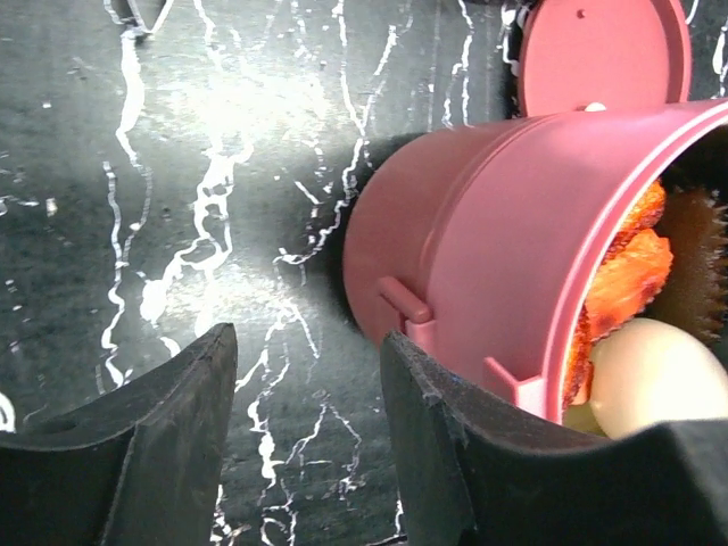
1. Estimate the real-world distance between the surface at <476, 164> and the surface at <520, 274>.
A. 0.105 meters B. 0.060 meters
B
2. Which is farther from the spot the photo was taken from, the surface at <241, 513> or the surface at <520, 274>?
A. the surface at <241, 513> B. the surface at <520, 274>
A
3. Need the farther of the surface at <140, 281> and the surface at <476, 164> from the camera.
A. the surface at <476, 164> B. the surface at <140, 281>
B
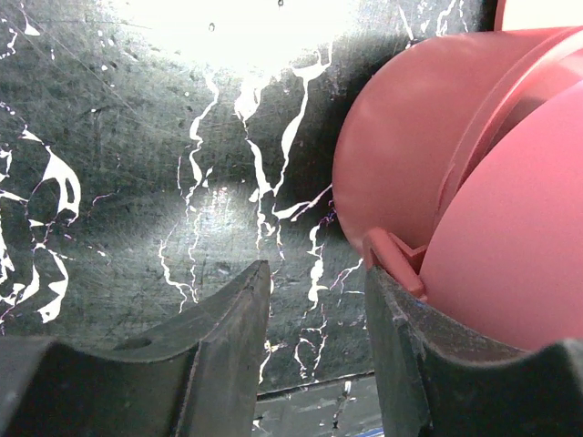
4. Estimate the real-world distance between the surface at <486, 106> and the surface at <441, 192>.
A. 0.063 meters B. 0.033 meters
B
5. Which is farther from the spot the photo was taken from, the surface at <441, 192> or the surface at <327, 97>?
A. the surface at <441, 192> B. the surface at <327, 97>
B
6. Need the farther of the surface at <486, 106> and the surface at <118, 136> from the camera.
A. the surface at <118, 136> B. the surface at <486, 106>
A
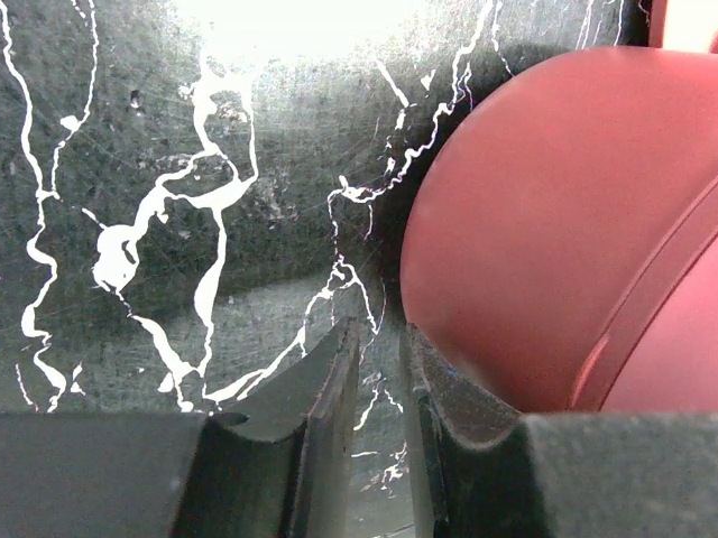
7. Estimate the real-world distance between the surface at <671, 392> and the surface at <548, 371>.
0.024 meters
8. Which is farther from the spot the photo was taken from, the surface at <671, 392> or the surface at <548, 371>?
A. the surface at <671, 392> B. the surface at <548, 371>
B
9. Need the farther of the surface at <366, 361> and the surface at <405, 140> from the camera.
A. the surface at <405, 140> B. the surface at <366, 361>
B
